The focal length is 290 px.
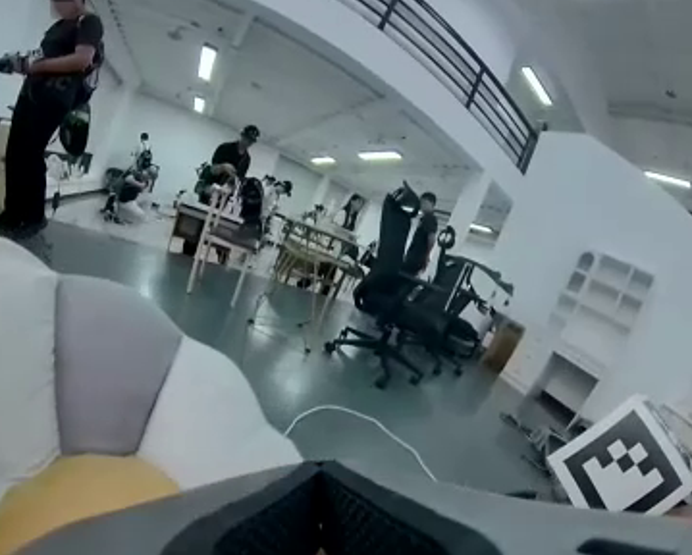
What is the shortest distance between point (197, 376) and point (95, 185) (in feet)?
26.116

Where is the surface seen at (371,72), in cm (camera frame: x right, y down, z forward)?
(30.0, -219.4, 286.6)

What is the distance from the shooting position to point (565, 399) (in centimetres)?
306.2

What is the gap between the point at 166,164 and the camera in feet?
20.653

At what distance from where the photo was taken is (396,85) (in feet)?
9.872

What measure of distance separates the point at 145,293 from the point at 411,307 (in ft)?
5.109

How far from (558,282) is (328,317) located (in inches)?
125.39

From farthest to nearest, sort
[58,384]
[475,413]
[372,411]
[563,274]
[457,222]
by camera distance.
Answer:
[457,222] > [563,274] > [475,413] > [372,411] > [58,384]

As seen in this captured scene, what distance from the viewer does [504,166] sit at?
4199 mm

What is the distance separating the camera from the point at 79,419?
0.320 meters

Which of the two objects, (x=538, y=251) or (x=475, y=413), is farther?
(x=538, y=251)

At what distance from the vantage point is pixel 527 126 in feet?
14.422

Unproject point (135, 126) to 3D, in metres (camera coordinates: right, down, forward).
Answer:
(-4.877, -3.833, 5.707)

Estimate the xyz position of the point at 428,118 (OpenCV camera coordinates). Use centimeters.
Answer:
(101.6, -193.8, 337.7)

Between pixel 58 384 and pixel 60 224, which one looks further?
pixel 60 224

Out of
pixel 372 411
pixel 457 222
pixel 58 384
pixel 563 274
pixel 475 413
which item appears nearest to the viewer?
pixel 58 384

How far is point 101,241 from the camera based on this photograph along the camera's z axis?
1.987 meters

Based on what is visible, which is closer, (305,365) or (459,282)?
(305,365)

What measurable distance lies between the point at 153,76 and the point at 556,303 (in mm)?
8468

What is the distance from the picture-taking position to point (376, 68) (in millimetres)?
2846

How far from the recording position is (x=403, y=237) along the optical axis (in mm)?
1836

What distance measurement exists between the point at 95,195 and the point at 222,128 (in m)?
3.523

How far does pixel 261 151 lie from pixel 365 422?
23.402ft
